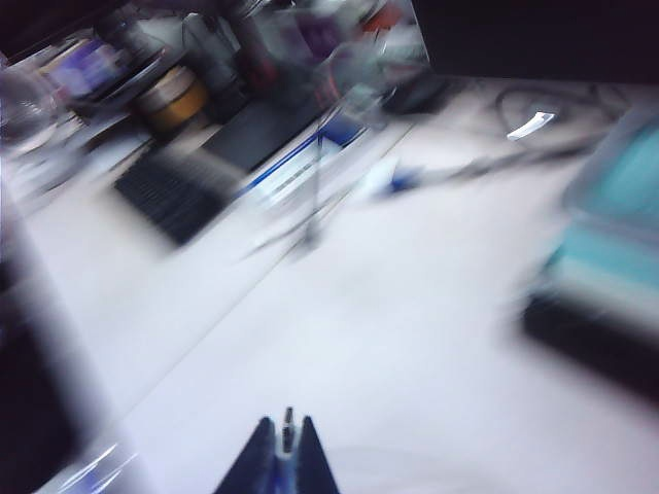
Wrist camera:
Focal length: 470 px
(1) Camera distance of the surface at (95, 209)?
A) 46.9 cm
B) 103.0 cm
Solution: B
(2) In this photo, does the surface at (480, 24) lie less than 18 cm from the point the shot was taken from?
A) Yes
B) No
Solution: B
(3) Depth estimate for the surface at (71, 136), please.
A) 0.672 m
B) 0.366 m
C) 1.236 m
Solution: C
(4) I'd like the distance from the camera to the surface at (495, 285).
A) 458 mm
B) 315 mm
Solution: A
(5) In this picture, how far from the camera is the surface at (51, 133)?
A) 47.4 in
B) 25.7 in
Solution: A
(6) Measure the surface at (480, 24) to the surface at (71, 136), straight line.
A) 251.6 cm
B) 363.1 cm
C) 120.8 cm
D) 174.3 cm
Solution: C
